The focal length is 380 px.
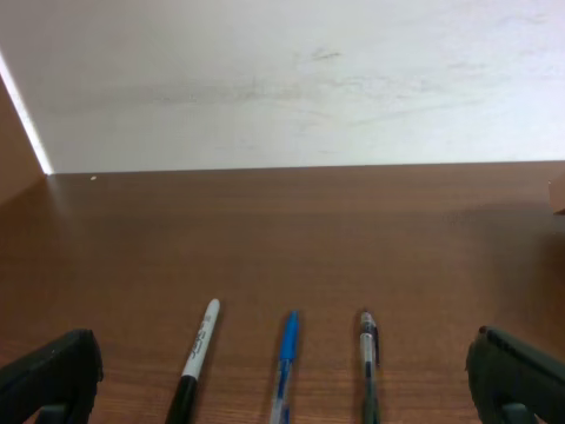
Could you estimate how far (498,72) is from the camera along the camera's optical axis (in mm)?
515

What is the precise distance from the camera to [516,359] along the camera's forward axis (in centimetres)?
7.6

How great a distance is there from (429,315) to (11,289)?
0.426m

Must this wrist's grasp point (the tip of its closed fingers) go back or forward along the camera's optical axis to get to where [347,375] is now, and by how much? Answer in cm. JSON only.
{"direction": "forward", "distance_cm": 18.5}

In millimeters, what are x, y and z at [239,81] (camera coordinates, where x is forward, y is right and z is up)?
(573, -64, 194)

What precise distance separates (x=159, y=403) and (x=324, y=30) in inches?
18.92

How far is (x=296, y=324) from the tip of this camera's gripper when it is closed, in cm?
23.0

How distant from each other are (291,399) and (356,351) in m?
0.064

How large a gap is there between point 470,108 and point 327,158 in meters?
0.220

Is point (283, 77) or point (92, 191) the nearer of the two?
point (283, 77)

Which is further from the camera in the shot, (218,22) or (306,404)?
(218,22)

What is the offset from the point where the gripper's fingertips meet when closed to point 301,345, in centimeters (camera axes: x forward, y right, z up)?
(21.3, 1.4, -7.4)

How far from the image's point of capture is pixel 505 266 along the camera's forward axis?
1.206 feet

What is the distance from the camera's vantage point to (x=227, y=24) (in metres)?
0.534

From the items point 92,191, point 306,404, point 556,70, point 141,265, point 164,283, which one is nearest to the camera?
point 306,404

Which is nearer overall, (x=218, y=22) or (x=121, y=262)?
(x=121, y=262)

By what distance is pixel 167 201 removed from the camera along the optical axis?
565mm

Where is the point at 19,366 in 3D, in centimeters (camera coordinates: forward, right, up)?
(7.2, -4.9, -2.9)

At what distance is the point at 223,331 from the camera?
1.085ft

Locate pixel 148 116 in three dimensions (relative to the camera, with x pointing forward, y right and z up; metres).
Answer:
(0.622, -0.216, 0.155)

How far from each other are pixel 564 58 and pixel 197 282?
0.548 metres

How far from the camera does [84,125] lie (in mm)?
648

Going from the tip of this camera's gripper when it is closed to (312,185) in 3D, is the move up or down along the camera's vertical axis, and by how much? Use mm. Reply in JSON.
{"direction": "up", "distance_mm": 73}

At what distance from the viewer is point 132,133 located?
642 mm

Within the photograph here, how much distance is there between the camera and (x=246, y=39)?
54.1cm

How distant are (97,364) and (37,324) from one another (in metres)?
0.328

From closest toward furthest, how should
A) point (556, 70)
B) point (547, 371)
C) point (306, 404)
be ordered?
point (547, 371)
point (306, 404)
point (556, 70)
